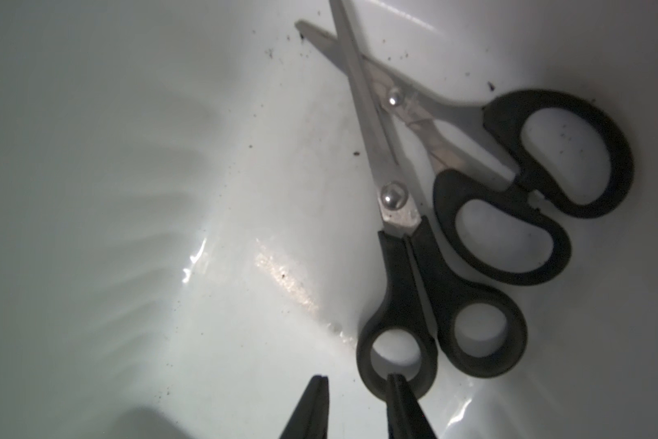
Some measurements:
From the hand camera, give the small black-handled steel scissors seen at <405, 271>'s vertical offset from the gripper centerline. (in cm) up 3.3 centimeters
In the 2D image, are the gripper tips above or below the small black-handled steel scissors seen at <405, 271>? below
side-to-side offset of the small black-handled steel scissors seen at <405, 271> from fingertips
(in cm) right 1.8 centimeters
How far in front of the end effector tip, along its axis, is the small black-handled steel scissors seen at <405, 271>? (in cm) 2.6 centimeters
